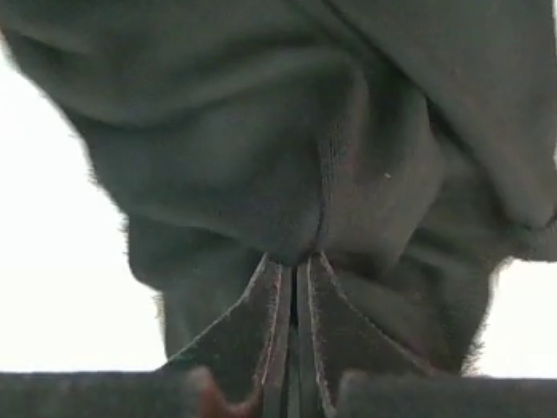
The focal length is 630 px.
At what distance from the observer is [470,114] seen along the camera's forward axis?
17.4 centimetres

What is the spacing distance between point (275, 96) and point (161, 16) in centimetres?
3.6

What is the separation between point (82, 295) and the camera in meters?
0.246

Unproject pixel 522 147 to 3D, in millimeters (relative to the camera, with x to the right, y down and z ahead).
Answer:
(73, -18, 185)

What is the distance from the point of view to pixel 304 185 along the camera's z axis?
0.162m

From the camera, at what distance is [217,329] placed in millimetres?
96

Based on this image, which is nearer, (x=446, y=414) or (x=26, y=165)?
(x=446, y=414)

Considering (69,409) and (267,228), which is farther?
(267,228)

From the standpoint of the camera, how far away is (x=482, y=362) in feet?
0.825

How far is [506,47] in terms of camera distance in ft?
0.569

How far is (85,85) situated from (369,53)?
7.8 cm

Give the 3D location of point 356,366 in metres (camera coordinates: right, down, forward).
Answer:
(0.010, 0.020, 0.081)

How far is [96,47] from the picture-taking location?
16.7cm

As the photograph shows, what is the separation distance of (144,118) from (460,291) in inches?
4.59

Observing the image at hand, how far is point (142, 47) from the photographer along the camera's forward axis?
0.543ft

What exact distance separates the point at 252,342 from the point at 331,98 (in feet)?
0.300

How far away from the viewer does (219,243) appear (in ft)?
0.588

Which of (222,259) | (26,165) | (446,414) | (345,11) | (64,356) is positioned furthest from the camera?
(64,356)

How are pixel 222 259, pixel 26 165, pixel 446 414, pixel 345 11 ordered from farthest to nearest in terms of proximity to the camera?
1. pixel 26 165
2. pixel 222 259
3. pixel 345 11
4. pixel 446 414

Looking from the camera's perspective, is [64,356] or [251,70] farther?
[64,356]

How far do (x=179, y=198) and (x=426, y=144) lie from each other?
7.0cm

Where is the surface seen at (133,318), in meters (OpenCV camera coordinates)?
(-0.057, 0.043, 0.250)

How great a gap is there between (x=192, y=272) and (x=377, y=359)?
0.110 m
